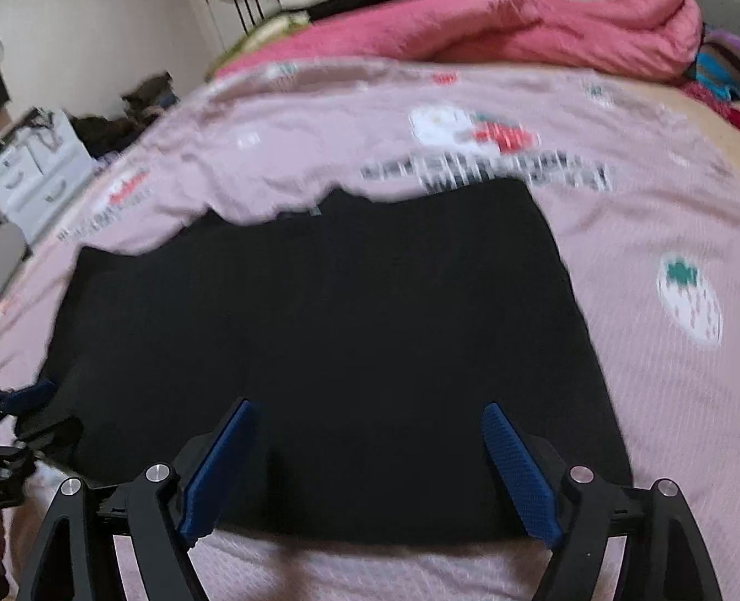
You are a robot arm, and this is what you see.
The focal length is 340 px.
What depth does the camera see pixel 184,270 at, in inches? Approximately 9.7 inches.
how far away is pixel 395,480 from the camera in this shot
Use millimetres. Around 124 millimetres.
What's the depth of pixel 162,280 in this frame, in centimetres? 24.0 centimetres from the camera.
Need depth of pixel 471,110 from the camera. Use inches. 15.0 inches from the camera.
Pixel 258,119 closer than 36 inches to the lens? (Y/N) Y
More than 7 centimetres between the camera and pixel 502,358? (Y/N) Y
